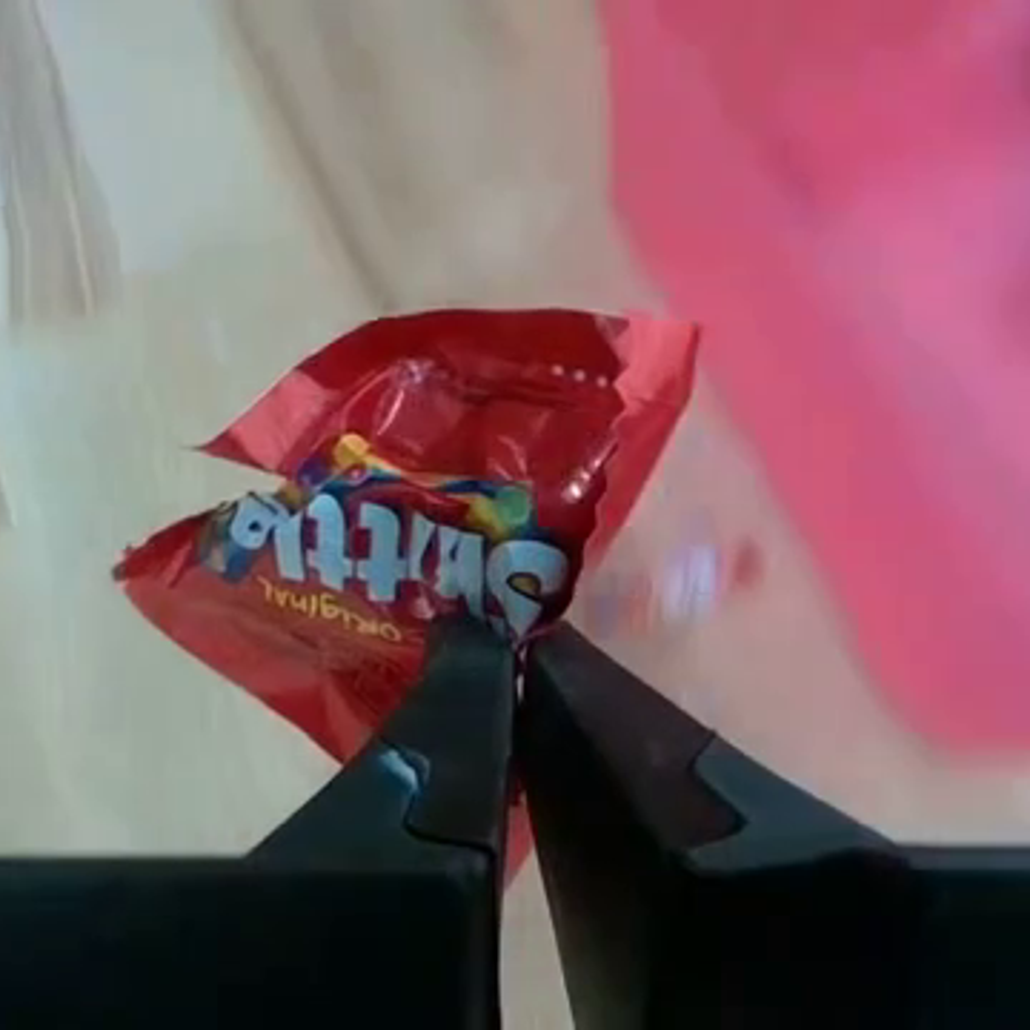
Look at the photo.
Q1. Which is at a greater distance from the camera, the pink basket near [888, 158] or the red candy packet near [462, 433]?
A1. The pink basket.

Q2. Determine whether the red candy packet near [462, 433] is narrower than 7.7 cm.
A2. Yes.

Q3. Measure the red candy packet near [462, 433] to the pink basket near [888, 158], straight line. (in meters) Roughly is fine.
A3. About 0.20 m.

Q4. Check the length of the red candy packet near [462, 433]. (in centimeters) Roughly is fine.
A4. About 6 cm.

